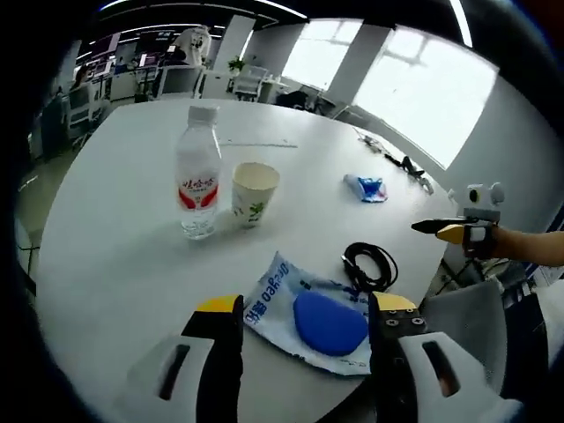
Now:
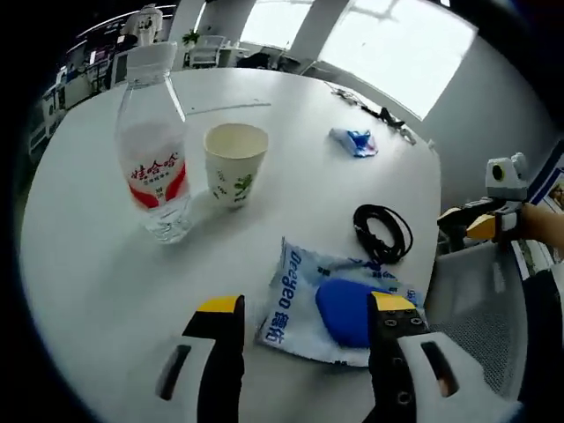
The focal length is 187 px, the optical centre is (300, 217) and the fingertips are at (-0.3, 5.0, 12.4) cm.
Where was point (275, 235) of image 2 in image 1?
[274, 251]
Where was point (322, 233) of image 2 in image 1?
[314, 258]
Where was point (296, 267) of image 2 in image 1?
[282, 275]
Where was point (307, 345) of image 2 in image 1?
[277, 335]
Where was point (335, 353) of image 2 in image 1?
[297, 348]
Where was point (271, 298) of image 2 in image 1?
[256, 290]
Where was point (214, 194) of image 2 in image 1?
[234, 212]
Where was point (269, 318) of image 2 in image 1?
[251, 304]
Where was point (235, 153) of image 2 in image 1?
[253, 185]
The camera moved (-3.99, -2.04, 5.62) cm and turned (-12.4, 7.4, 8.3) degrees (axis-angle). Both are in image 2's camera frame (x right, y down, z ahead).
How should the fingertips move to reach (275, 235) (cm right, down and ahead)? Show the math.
Match in image 1: (274, 251)
Lens distortion: small
Corrected for the turn = (274, 251) rotated by (12.4, -7.4, -8.3) degrees = (252, 216)
Disparity in x = 252 - 275 = -23 px
Pixels from centre = 252 - 300 = -48 px
Depth = (focal length * move right - pixels from centre * move ahead) / disparity = (187 * (-3.99) - (-48) * 5.62) / (-23) = (-746.13 - (-269.76)) / (-23) = -476.37 / (-23) = 20.7 cm
Right of the camera = (x - centre x) * depth / focal length = (275 - 300) * 20.7 / 187 = -2.8 cm
Down from the camera = (y - centre y) * depth / focal length = (235 - 217) * 20.7 / 187 = 2.0 cm
From the fingertips = (right, down, depth) - fingertips = (-2.8, 2.0, 20.7) - (-0.3, 5.0, 12.4) = (-2.5, -3.0, 8.3) cm
Would the fingertips close on that exact spot? no
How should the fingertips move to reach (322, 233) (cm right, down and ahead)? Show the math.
Match in image 1: (314, 258)
Lens distortion: small
Corrected for the turn = (314, 258) rotated by (12.4, -7.4, -8.3) degrees = (292, 216)
Disparity in x = 292 - 322 = -30 px
Pixels from centre = 292 - 300 = -8 px
Depth = (focal length * move right - pixels from centre * move ahead) / disparity = (187 * (-3.99) - (-8) * 5.62) / (-30) = (-746.13 - (-44.96)) / (-30) = -701.17 / (-30) = 23.4 cm
Right of the camera = (x - centre x) * depth / focal length = (322 - 300) * 23.4 / 187 = 2.8 cm
Down from the camera = (y - centre y) * depth / focal length = (233 - 217) * 23.4 / 187 = 2.0 cm
From the fingertips = (right, down, depth) - fingertips = (2.8, 2.0, 23.4) - (-0.3, 5.0, 12.4) = (3.1, -3.0, 11.0) cm
Would the fingertips close on that exact spot? no
